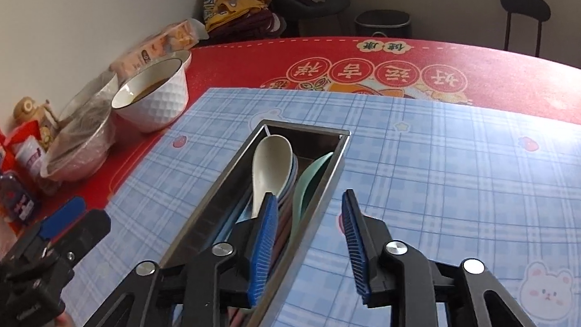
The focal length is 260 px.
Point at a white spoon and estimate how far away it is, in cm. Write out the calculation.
Pixel: (273, 154)
Endpoints: (252, 175), (288, 177)
Size in pixels = √((288 - 252)² + (177 - 175)²) = 36 px
Physical size ≈ 3.2 cm
Distance from the camera = focal length × physical size / size in pixels = 260 × 3.2 / 36 = 23.1 cm
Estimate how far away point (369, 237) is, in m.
0.084
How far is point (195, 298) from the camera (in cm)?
5.3
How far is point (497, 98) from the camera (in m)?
0.275
